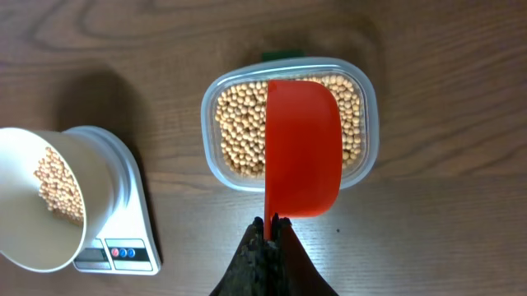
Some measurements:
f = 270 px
[request] For this image, determine the depth of the bowl at (300, 67).
[reply] 0.231 m
[request] In the actual world, the bowl at (300, 67) is how far from the scoop at (302, 119)?
[reply] 0.146 m
[request] Could you tell me the width of the scoop at (302, 119)?
[reply] 0.029 m
[request] What does the scoop at (302, 119) measure lengthwise?
[reply] 0.053 m
[request] Work out how far the scoop at (302, 119) is from the camera's viewpoint.
[reply] 0.098 m
[request] What is the distance between the camera and the scale?
[reply] 0.382 m
